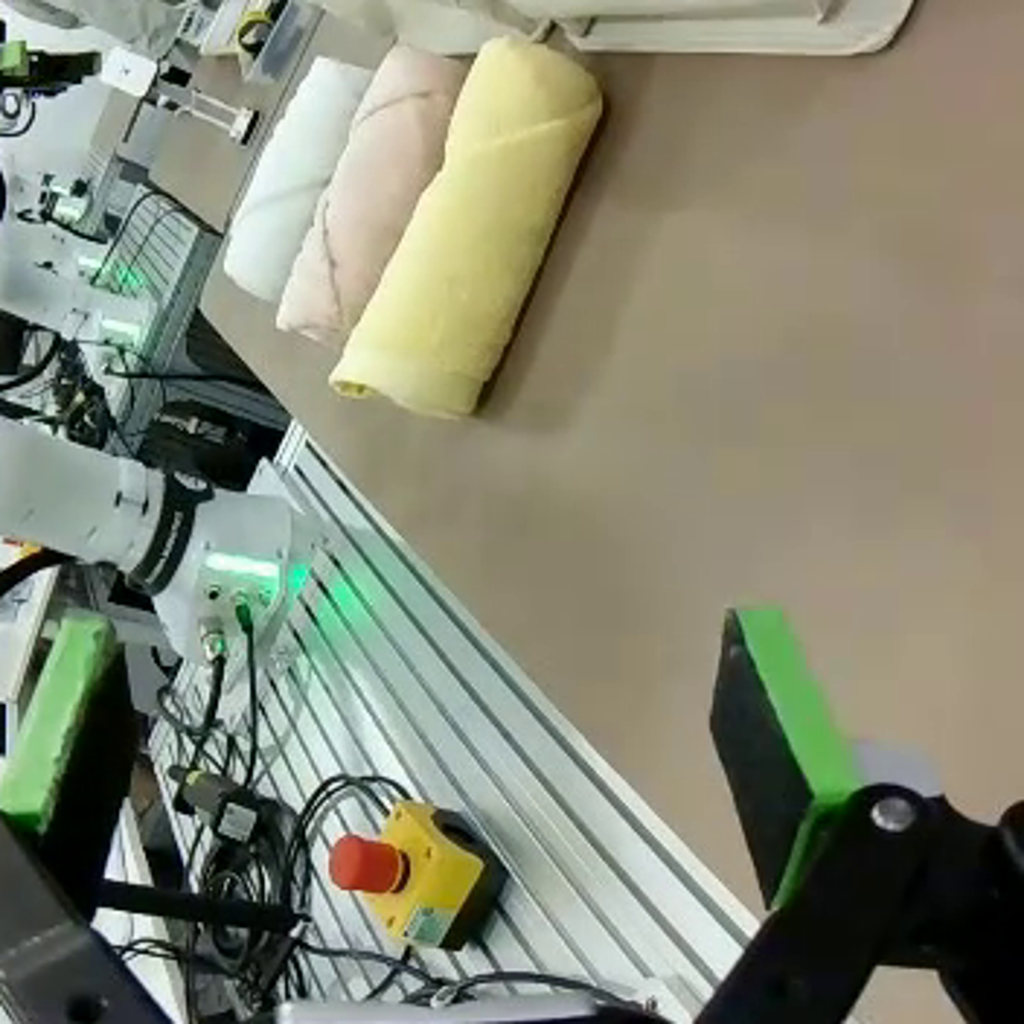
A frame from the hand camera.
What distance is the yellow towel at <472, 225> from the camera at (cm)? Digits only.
55.6
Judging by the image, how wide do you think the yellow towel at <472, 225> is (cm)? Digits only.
7.7
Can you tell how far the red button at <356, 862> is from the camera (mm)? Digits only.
630
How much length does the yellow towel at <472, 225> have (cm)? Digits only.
21.0
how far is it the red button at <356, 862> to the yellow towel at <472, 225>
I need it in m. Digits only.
0.406
